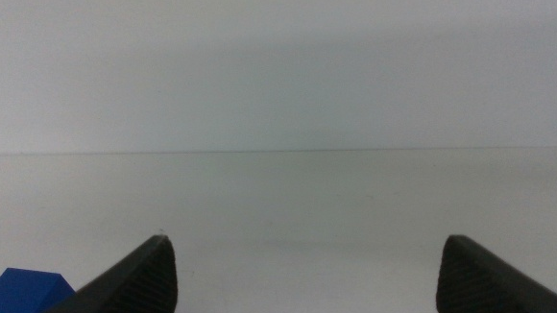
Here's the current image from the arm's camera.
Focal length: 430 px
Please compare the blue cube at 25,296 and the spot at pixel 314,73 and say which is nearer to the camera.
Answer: the blue cube at 25,296
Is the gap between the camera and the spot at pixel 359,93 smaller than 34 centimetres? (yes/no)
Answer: no
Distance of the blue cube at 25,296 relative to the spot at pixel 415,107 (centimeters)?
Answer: 47.2 centimetres
